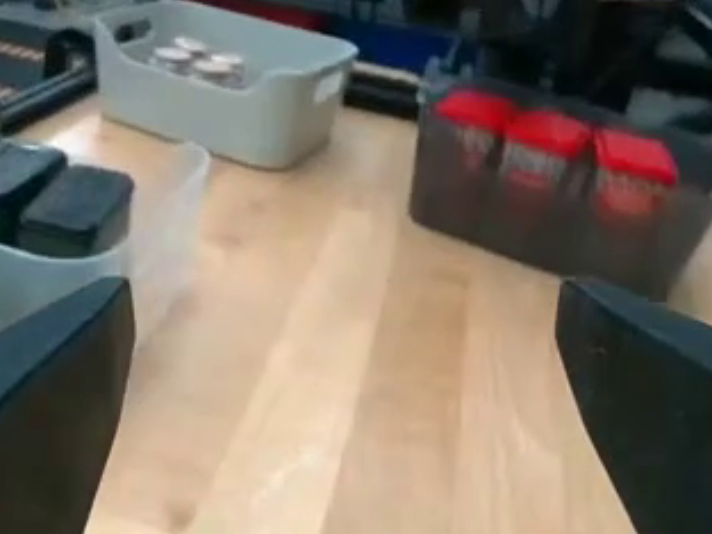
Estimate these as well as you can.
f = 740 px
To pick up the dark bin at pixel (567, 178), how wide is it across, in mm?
183 mm
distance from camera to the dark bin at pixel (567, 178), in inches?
18.1 in
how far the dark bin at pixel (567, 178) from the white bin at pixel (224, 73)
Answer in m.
0.265 m
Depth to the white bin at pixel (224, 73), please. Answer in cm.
57.8 cm
